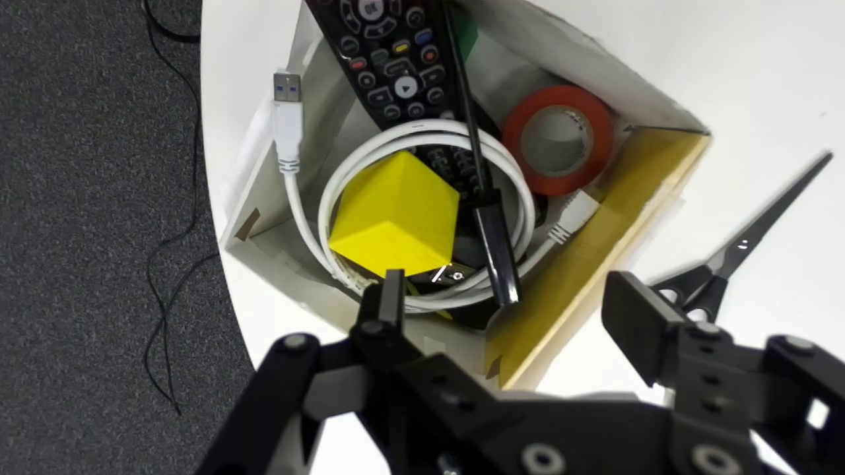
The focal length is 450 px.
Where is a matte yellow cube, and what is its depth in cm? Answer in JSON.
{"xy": [397, 212], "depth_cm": 22.4}
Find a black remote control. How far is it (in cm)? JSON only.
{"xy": [388, 38], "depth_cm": 19.5}
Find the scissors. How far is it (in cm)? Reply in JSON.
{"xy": [696, 285], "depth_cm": 30.5}
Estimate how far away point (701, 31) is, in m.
0.27
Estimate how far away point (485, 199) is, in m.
0.24
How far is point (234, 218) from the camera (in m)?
0.24
